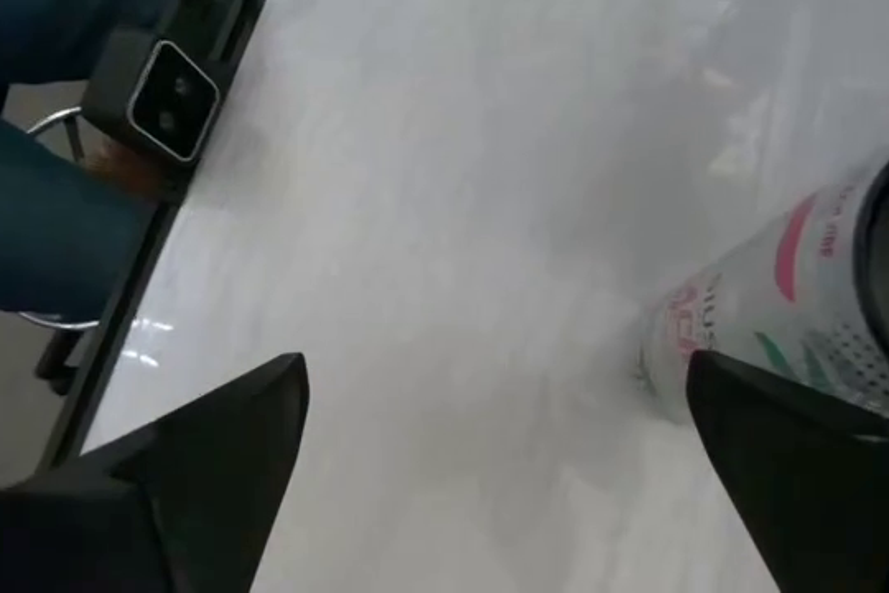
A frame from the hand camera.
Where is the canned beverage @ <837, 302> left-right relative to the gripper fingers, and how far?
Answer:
2.1 in to the right
